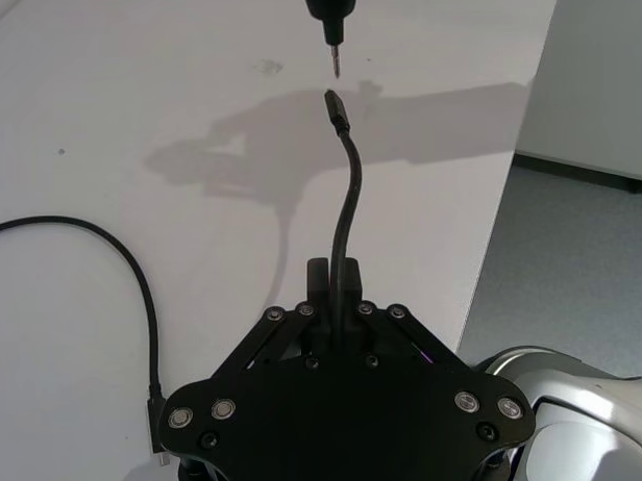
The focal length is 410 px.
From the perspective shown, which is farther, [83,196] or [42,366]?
[83,196]

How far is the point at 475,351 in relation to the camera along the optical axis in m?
0.923

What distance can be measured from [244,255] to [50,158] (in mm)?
179

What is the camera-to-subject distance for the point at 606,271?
105.5 cm

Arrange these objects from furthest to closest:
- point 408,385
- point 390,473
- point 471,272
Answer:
1. point 471,272
2. point 408,385
3. point 390,473

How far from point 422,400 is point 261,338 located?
59 mm

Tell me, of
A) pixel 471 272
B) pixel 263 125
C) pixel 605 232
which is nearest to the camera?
pixel 471 272

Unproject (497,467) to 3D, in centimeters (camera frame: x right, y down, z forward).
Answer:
(4.2, 5.4, 9.6)

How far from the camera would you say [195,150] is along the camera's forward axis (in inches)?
13.03

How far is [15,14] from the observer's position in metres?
0.428

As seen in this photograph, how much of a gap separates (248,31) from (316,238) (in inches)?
10.72

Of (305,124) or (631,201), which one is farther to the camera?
(631,201)

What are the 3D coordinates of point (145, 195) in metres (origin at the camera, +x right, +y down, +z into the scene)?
(-0.130, -0.034, 0.303)

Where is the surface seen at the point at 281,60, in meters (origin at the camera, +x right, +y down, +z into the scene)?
(-0.039, -0.179, 0.408)

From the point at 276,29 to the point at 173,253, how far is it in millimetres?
291

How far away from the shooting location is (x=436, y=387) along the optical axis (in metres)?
0.107

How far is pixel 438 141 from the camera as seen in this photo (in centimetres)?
35.5

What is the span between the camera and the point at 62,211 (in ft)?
0.952

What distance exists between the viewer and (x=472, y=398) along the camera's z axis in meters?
0.104

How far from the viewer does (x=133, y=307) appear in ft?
0.837

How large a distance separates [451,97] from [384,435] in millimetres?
359

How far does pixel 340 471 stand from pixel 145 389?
17.9cm
